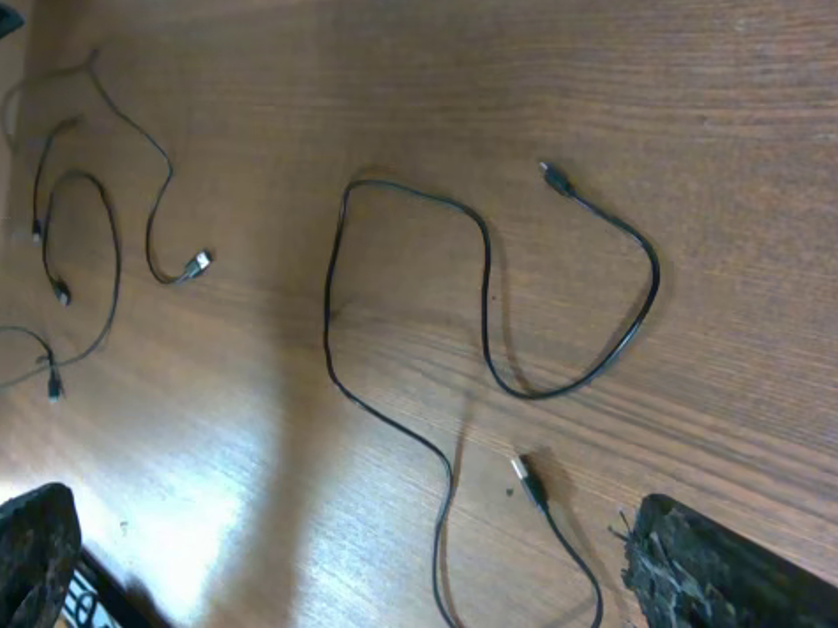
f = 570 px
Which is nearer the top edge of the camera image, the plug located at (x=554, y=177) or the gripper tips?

the plug located at (x=554, y=177)

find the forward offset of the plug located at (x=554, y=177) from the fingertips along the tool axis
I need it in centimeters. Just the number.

26.1

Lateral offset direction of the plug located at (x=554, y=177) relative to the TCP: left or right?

right

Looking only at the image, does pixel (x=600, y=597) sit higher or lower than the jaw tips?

lower

